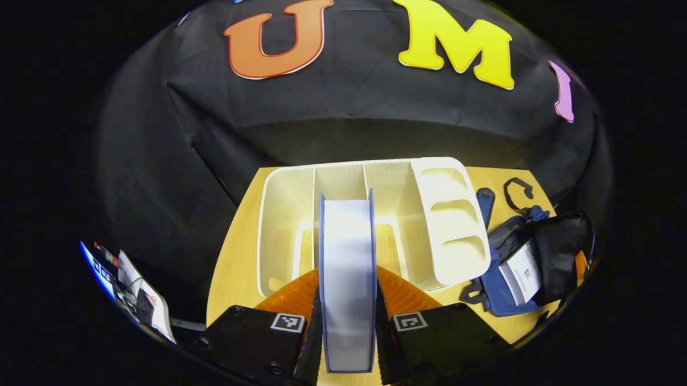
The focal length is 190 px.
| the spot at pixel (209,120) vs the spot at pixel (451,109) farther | The spot at pixel (209,120) |
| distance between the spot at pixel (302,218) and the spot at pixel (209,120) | 19.5 inches |
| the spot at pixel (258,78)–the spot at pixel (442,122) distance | 19.7 inches |
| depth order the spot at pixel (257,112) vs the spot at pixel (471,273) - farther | The spot at pixel (257,112) |
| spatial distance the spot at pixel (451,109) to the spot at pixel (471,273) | 17.0 inches |
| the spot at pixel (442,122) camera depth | 15.5 inches |
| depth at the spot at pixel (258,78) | 13.3 inches |
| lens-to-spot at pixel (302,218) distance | 15.2 inches |
